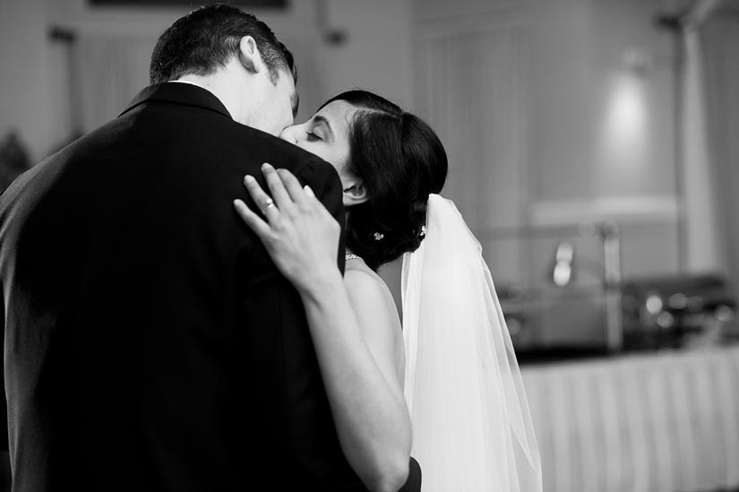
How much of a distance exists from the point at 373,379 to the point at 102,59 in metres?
7.86

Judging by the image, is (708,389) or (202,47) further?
(708,389)

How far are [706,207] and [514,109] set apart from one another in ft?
6.74

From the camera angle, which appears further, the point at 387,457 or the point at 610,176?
the point at 610,176

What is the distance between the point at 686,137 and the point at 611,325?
2.37 m

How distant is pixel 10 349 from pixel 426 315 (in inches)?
39.8

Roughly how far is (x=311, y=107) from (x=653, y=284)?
3657 millimetres

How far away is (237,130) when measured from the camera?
1.26 meters

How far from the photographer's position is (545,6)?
884 centimetres

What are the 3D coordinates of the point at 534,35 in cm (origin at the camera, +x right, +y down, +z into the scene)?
(163, -208, 881)

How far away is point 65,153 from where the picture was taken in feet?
4.33

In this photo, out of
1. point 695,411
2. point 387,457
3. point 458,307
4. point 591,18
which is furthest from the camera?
point 591,18

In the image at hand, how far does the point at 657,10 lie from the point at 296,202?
8691 millimetres

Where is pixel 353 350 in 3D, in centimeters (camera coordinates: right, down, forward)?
(-2, 14, 118)

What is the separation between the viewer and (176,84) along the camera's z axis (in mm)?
1324

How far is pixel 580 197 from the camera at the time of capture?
341 inches

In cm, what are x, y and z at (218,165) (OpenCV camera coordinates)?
(-21, -11, 121)

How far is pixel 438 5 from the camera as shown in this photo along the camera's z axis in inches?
363

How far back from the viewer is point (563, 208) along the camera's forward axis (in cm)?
868

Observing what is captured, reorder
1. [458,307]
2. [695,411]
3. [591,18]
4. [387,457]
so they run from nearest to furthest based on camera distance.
[387,457] < [458,307] < [695,411] < [591,18]

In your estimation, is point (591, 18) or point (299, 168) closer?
point (299, 168)

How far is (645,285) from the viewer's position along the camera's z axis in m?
7.08

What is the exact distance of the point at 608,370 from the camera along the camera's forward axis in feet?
14.0
